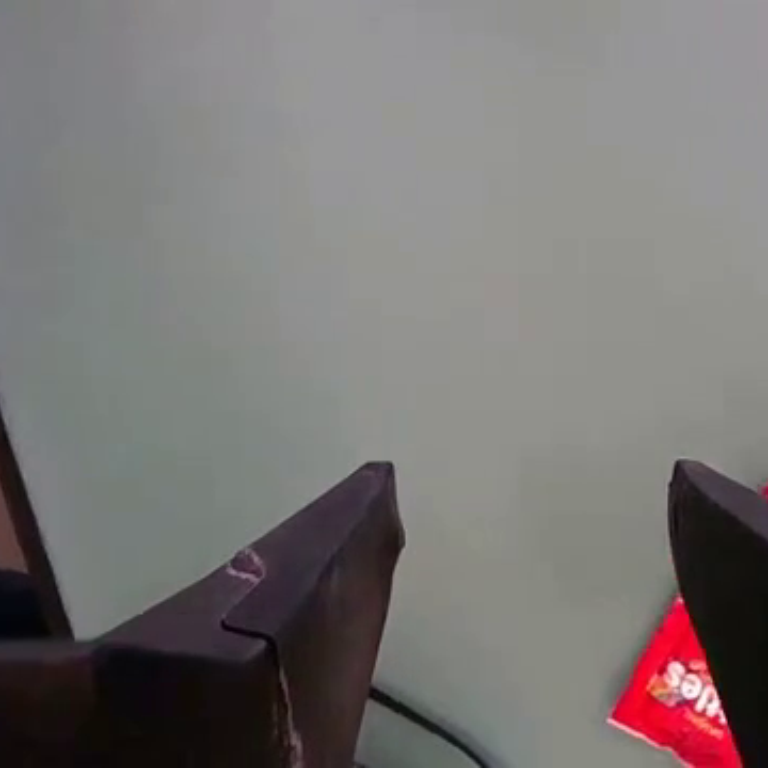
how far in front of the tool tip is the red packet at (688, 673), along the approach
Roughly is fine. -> 6 inches
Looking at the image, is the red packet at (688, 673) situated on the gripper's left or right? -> Right
